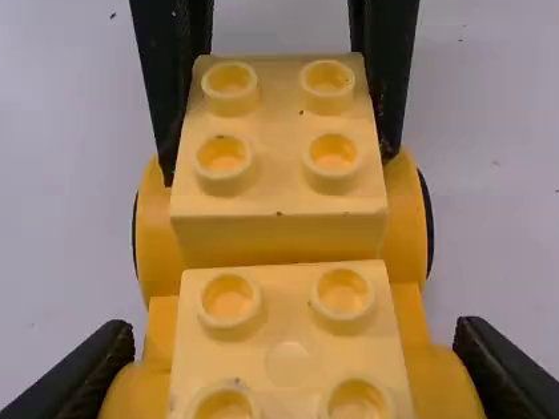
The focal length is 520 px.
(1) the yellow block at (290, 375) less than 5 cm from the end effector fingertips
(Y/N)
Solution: Y
